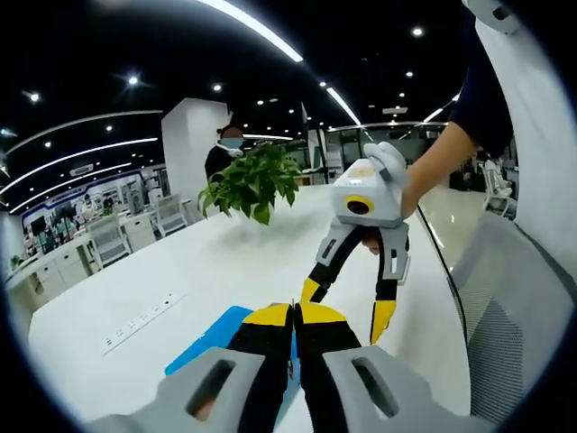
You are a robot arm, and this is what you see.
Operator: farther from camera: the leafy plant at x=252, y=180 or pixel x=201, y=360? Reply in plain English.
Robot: The leafy plant at x=252, y=180 lies farther out.
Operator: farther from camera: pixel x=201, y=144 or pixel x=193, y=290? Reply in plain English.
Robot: Pixel x=201, y=144 lies farther out.
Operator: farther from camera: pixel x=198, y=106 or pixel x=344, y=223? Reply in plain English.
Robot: Pixel x=198, y=106 lies farther out.
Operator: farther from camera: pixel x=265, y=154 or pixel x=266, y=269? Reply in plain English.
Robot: Pixel x=265, y=154 lies farther out.
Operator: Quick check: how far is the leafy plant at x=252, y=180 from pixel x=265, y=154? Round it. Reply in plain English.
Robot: 15 centimeters
